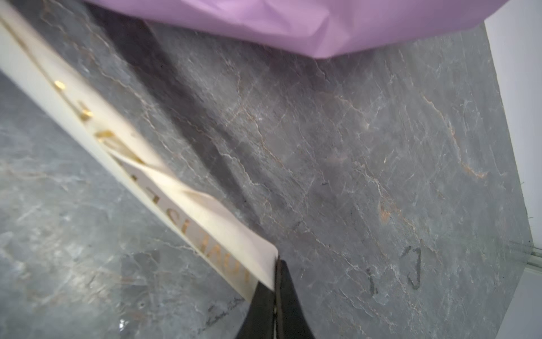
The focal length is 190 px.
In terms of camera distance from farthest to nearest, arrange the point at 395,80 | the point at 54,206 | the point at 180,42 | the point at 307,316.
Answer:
1. the point at 395,80
2. the point at 307,316
3. the point at 180,42
4. the point at 54,206

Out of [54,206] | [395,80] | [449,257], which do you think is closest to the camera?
[54,206]

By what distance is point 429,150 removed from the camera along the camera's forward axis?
215mm

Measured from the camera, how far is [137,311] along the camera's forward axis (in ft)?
0.339

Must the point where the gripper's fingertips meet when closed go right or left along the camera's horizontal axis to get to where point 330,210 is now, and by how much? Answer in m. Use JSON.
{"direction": "right", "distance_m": 0.048}

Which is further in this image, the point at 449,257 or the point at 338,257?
the point at 449,257

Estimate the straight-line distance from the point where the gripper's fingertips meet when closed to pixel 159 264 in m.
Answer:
0.065

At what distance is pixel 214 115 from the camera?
0.389 feet

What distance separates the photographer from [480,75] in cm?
26.7

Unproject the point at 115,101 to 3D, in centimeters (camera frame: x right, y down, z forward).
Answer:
(-8.2, -3.0, 9.8)

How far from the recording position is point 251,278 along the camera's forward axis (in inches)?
4.30

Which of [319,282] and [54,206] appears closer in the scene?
[54,206]

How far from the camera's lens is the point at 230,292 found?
0.124 meters

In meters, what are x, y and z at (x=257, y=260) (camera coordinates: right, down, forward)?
(-0.008, 0.042, 0.089)

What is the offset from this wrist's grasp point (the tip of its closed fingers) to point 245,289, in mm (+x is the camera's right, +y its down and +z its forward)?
(-17, 22, 22)

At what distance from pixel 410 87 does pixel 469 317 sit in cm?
30.0

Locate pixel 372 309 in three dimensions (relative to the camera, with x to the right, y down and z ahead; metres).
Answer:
(0.092, 0.128, 0.178)

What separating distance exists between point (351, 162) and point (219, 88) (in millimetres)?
121

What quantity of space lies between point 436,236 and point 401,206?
0.075m

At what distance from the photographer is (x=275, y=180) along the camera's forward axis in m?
0.136

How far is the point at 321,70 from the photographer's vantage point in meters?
0.152

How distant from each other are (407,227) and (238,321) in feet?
0.601

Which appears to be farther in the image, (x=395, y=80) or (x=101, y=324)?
(x=395, y=80)

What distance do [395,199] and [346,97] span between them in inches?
4.32

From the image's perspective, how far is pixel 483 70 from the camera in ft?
0.889

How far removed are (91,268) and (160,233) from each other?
0.033 metres

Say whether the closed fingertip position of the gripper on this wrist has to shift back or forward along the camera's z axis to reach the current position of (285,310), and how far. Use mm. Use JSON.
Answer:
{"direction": "back", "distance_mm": 31}
